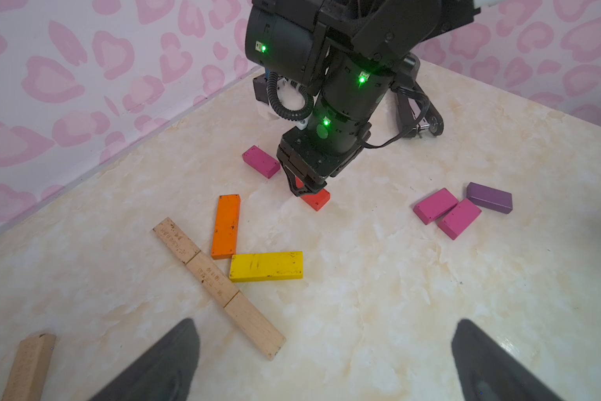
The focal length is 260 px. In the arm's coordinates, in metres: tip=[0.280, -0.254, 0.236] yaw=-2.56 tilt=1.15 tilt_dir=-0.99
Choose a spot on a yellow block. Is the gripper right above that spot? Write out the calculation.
Yellow block: pixel (266, 266)
Going straight down, the gripper lands at: (324, 383)
Gap right in the picture ≈ -0.073 m
Gap up in the picture ≈ 0.110 m
Picture right, in the arm's axes = (cos(yaw), sin(yaw)) = (cos(-2.56), sin(-2.56)) = (-0.836, -0.549)
Picture up, in the arm's axes = (-sin(yaw), cos(yaw)) = (0.549, -0.836)
Move = gap right × picture right + gap up × picture up = -0.073 × (-0.836, -0.549) + 0.110 × (0.549, -0.836) = (0.121, -0.052) m
New position = tip + move = (0.280, -0.254) + (0.121, -0.052) = (0.401, -0.306) m
Distance to move = √(0.121² + (-0.052)²) = 0.132 m
Lined up (within 0.02 m)? 0.132 ≥ 0.02, so no
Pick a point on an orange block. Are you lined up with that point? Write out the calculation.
Orange block: pixel (225, 226)
Going straight down, the gripper lands at: (324, 383)
Gap right in the picture ≈ -0.137 m
Gap up in the picture ≈ 0.164 m
Picture right, in the arm's axes = (cos(yaw), sin(yaw)) = (cos(-2.56), sin(-2.56)) = (-0.836, -0.549)
Picture up, in the arm's axes = (-sin(yaw), cos(yaw)) = (0.549, -0.836)
Move = gap right × picture right + gap up × picture up = -0.137 × (-0.836, -0.549) + 0.164 × (0.549, -0.836) = (0.205, -0.062) m
New position = tip + move = (0.280, -0.254) + (0.205, -0.062) = (0.485, -0.316) m
Distance to move = √(0.205² + (-0.062)²) = 0.214 m
Lined up (within 0.02 m)? 0.214 ≥ 0.02, so no
